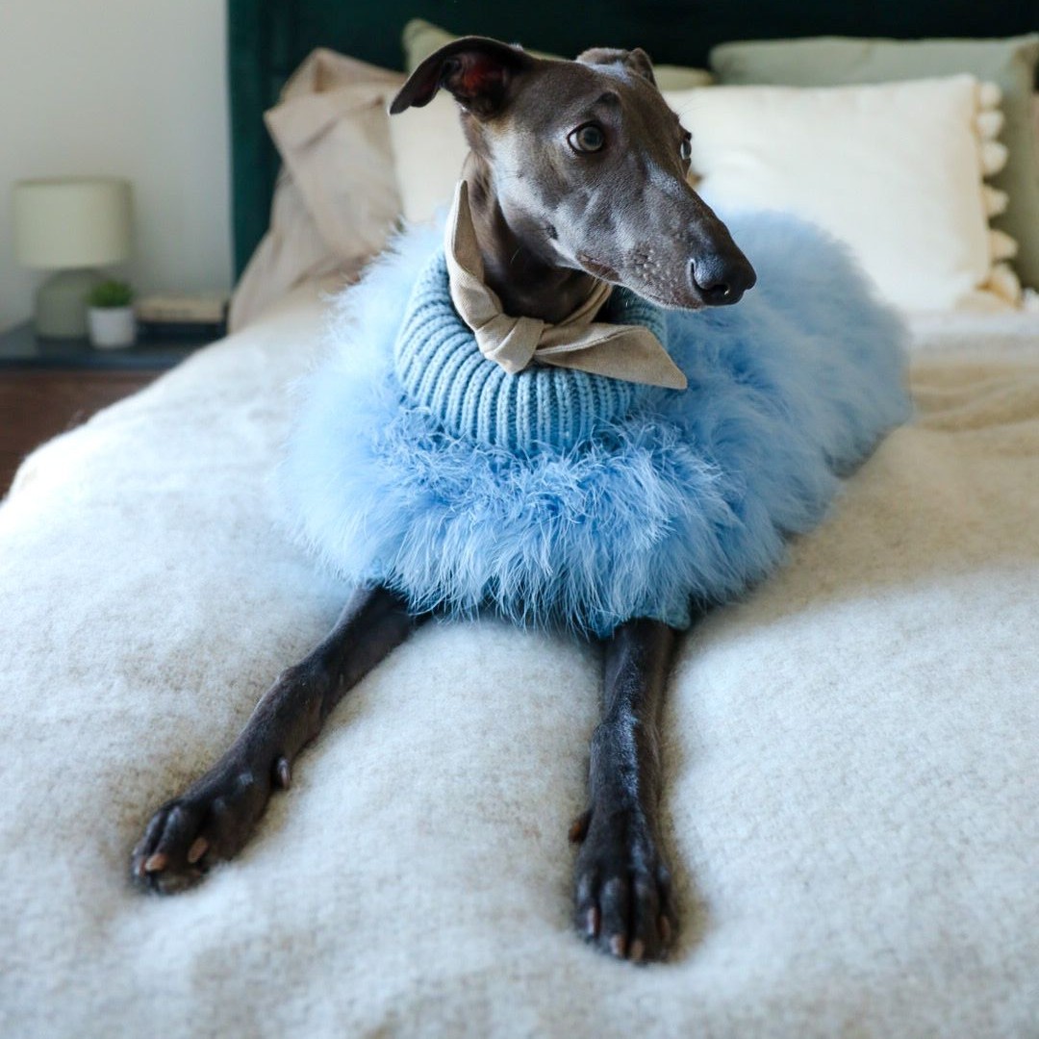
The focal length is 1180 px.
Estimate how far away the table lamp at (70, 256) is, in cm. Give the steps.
Edges: (72, 177), (72, 339)
True span ≈ 35.0 cm
Apparent span = 339 − 177 = 162 px
Depth = focal length × true span / apparent span = 1180 × 35.0 / 162 = 254.9 cm
